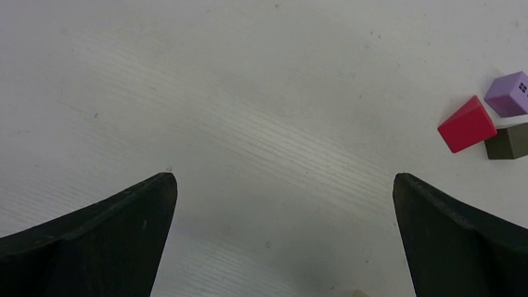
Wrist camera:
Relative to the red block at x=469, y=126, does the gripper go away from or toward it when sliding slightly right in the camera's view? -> toward
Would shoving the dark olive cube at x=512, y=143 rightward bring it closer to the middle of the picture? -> no
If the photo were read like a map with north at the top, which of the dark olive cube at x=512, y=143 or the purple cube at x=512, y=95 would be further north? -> the purple cube
